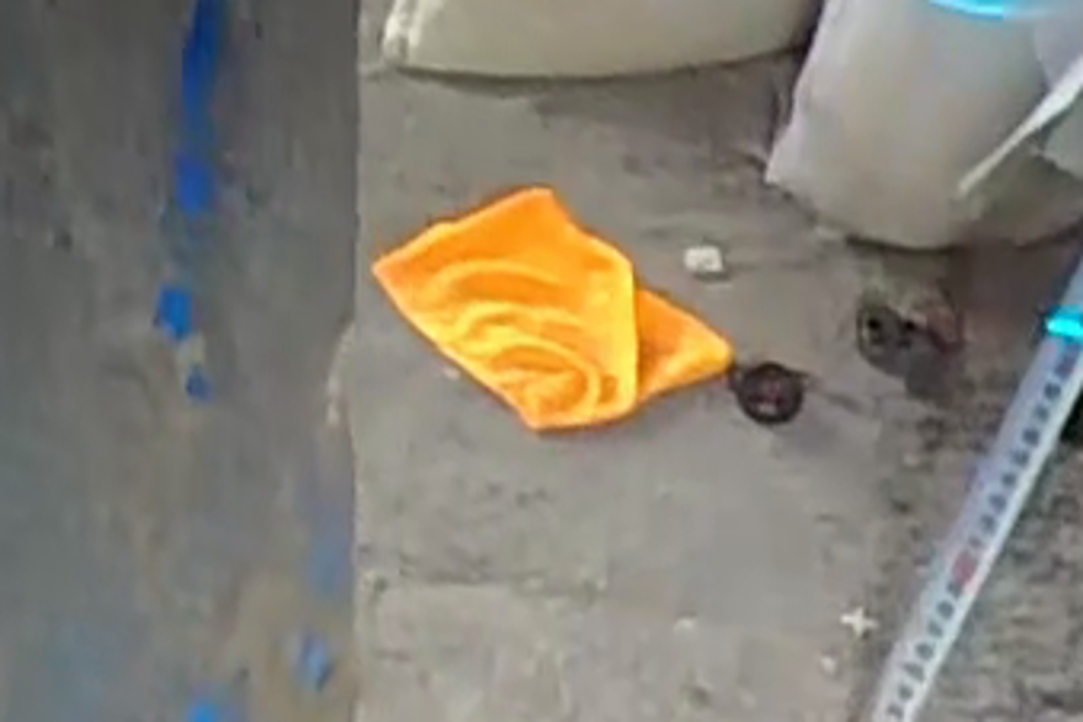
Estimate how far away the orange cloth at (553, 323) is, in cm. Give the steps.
Edge pixels: (373, 263), (734, 356)
True size ≈ 18.4 cm
Apparent size = √((734 - 373)² + (356 - 263)²) = 373 px
Focal length ≈ 2180 px
Distance from the camera = focal length · true size / apparent size = 2180 · 18.4 / 373 = 107.5 cm
